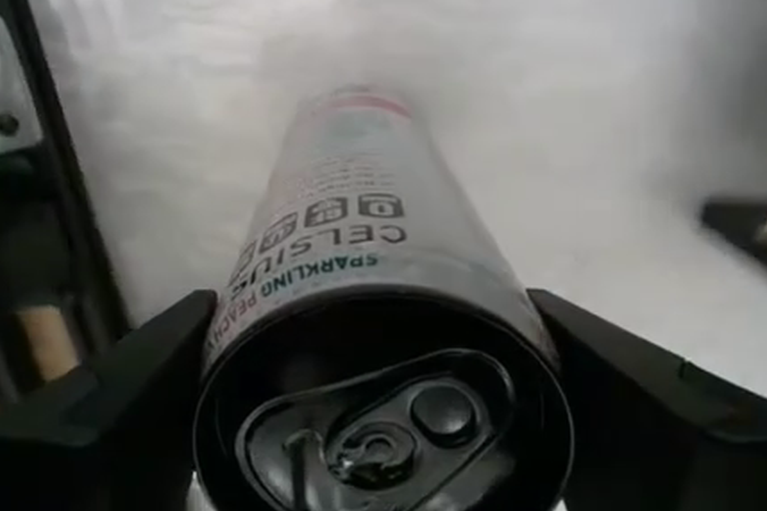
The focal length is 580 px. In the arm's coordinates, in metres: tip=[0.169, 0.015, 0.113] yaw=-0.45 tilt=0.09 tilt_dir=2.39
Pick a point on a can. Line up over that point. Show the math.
Can: at (381, 420)
Spot straight below the gripper: (355, 313)
Error right in the image ≈ 0.004 m
Error up in the image ≈ -0.001 m
Image right, in the arm's axes = (cos(yaw), sin(yaw)) = (cos(-0.45), sin(-0.45)) = (0.900, -0.435)
Image up, in the arm's axes = (-sin(yaw), cos(yaw)) = (0.435, 0.900)
Move = error right × image right + error up × image up = 0.004 × (0.900, -0.435) + (-0.001) × (0.435, 0.900) = (0.003, -0.003) m
Goal = tip + move = (0.169, 0.015) + (0.003, -0.003) = (0.172, 0.012) m
Length of the move = √(0.003² + (-0.003)²) = 0.004 m
Lined up before moving (within 0.02 m)? 0.004 < 0.02, so yes
